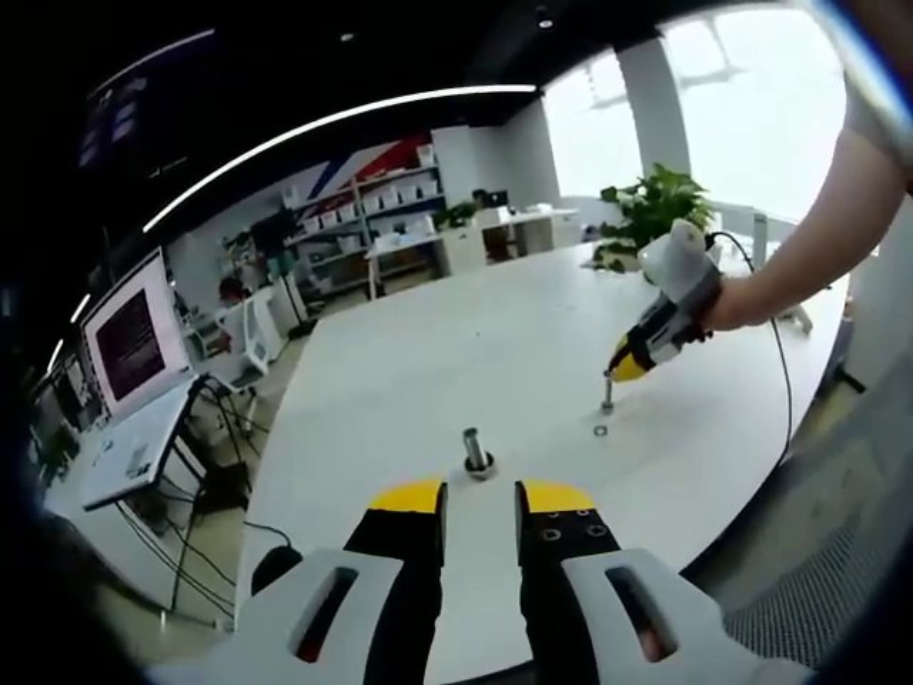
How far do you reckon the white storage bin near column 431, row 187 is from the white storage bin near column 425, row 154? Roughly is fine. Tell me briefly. roughly 66 centimetres
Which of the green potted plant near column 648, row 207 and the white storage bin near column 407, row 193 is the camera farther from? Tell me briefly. Looks like the white storage bin.
